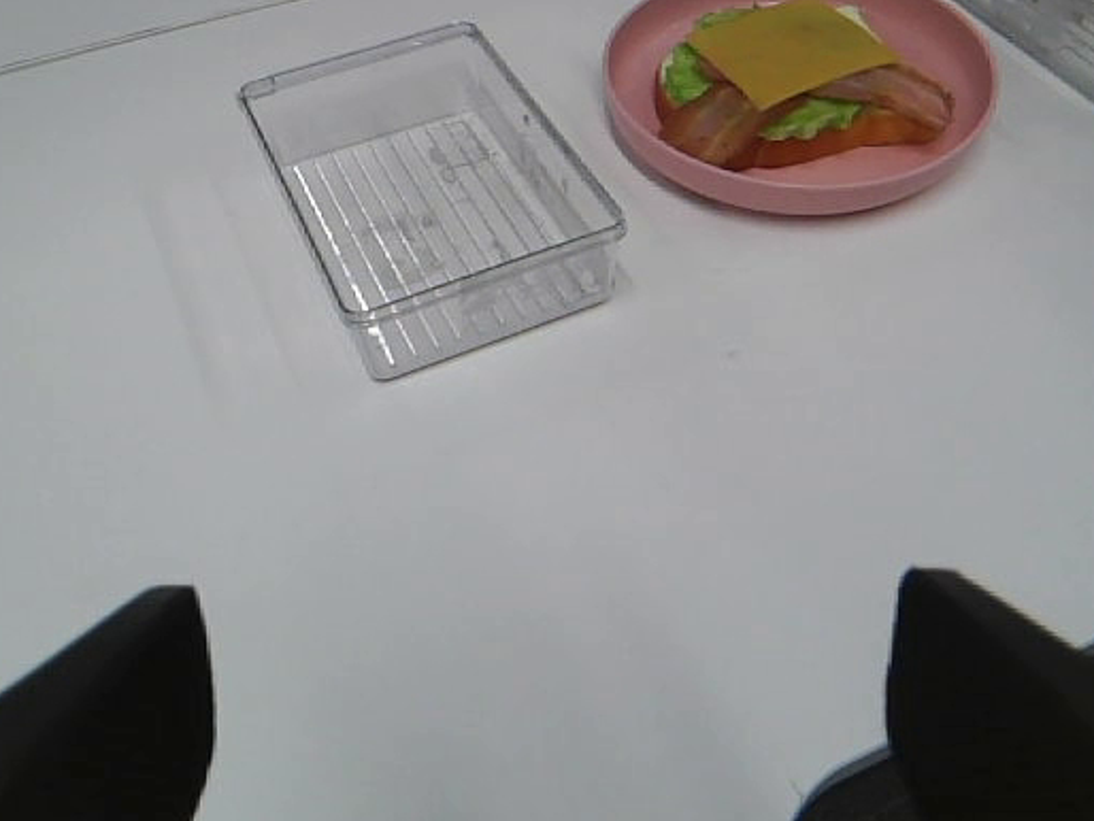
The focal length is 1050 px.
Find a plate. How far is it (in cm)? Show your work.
Pixel: (937, 39)
Edges: (607, 88), (997, 88)
Span in the image = 997 − 607 = 390 px
Real span ≈ 20.2 cm
Distance = focal length × real span ÷ span in the image = 1050 × 20.2 ÷ 390 = 54.4 cm
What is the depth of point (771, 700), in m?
0.365
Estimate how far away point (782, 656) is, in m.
0.375
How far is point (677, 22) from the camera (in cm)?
62.7
